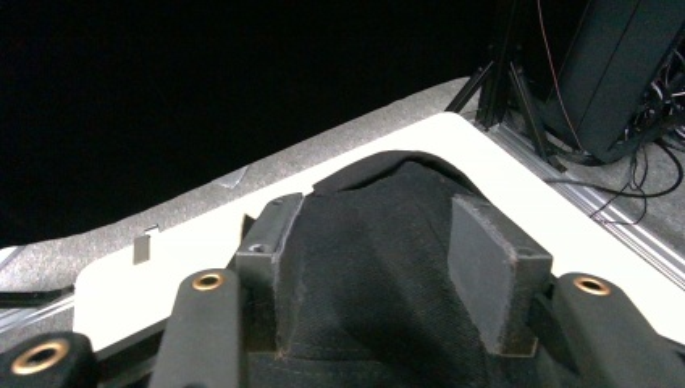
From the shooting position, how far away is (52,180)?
994 mm

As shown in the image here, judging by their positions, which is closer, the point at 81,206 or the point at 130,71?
the point at 130,71

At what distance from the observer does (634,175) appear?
4.058 feet

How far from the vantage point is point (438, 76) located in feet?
4.436

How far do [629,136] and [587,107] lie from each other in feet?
0.653

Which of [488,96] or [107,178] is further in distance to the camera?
[488,96]

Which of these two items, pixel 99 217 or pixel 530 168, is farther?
pixel 530 168

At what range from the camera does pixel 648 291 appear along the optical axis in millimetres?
355

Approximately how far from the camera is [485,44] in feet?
4.389

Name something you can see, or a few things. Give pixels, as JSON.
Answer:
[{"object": "black fabric", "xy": [380, 291]}]

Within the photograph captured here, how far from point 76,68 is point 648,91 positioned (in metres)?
1.673

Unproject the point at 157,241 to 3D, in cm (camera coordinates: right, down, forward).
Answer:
(-25.4, 6.6, 48.1)

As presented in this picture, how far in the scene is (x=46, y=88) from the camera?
2.749 feet

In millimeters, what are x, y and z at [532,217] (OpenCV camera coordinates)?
(234, 29, 430)

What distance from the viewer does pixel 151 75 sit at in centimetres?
91.6

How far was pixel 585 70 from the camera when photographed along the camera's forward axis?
3.717 feet

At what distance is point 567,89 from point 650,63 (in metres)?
0.248

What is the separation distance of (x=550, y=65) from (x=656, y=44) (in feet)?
1.003
